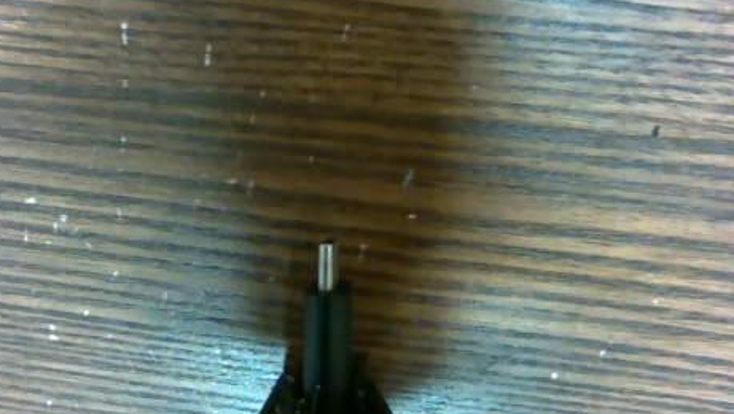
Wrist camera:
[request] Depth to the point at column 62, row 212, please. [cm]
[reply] 8.7
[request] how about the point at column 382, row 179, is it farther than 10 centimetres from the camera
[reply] No.
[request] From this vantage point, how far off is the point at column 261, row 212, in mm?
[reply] 86
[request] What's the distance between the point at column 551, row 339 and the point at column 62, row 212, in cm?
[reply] 8.9
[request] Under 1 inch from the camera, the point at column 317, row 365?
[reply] No.
